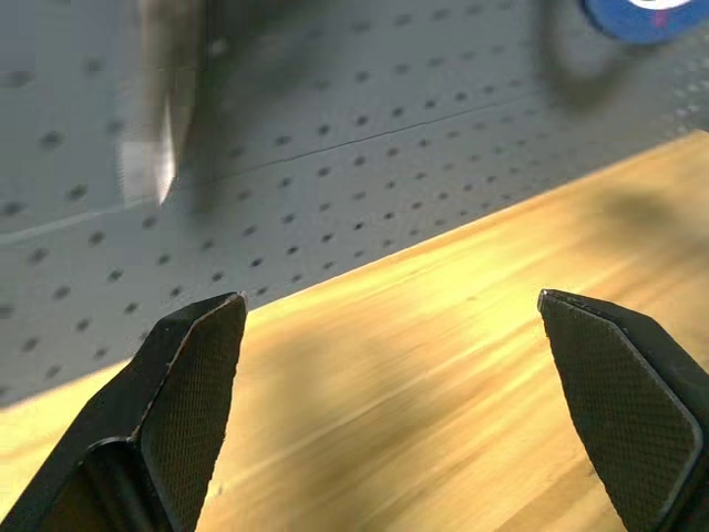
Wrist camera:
Question: How much extra distance from the camera does pixel (321, 309) have compared with pixel (312, 428)? Roughly is fine.
Answer: 6 cm.

Question: Straight-line distance, pixel (312, 428) to pixel (491, 103)? Roughly is fine.
Answer: 23 cm.

Question: How far away does pixel (202, 52) sit from the point where this was shot? Roughly is fine.
Answer: 18 cm.

Question: How far away from the viewer does pixel (304, 437) sit? Roughly is fine.
Answer: 22 cm.

Question: Need depth of pixel (491, 103) from the camera. Roughly is fine.
Answer: 29 cm.

